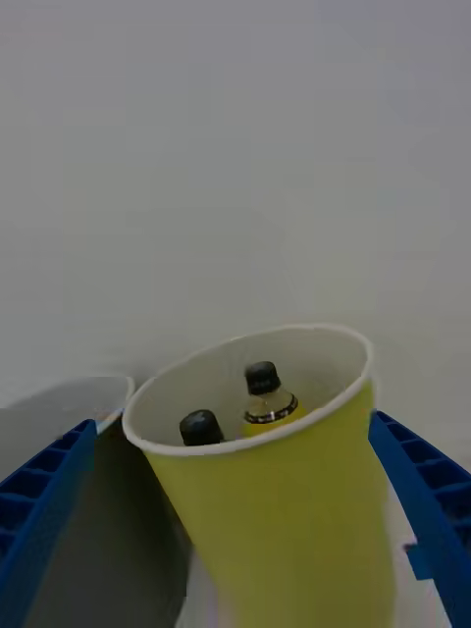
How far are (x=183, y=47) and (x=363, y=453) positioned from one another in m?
0.36

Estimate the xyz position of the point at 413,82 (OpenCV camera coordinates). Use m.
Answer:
(0.152, -0.196, 0.322)

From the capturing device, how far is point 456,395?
43.0 centimetres

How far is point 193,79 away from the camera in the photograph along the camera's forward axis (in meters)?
0.33

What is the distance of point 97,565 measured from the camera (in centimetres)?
30.5

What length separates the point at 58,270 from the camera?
1.262 ft

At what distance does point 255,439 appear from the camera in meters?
0.22

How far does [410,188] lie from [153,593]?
441 millimetres

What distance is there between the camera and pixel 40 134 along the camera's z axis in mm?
354

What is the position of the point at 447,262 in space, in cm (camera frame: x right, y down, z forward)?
(21.0, -5.2, 37.5)

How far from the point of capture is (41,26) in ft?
1.09

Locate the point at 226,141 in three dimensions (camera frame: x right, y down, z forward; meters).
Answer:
(-0.007, -0.156, 0.345)

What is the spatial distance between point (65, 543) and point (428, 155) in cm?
43.7

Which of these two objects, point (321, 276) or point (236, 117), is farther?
point (321, 276)

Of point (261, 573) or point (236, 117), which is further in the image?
point (236, 117)

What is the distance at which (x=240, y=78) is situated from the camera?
1.085 feet

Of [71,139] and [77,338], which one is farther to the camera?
[77,338]

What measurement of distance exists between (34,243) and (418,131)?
0.37 metres

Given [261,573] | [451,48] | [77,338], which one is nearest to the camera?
[261,573]

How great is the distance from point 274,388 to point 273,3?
314 mm

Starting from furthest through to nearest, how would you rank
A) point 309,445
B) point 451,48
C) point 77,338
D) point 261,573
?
point 77,338, point 451,48, point 261,573, point 309,445

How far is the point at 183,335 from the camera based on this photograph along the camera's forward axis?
401 mm

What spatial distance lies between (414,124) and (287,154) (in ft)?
0.37
